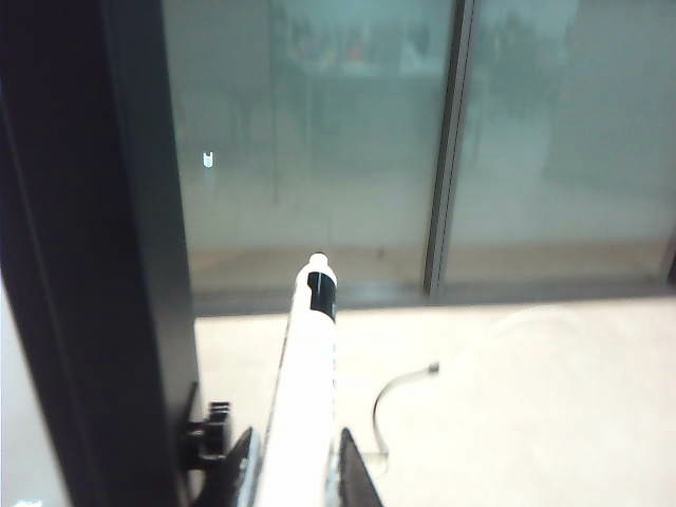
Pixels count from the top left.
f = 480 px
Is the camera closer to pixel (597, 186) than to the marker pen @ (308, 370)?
No

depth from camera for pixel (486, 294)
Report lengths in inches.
75.6

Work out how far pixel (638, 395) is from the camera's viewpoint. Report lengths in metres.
1.513

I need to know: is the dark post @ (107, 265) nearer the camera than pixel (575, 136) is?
Yes

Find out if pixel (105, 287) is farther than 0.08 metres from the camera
Yes

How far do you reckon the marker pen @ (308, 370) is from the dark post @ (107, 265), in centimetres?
5.0

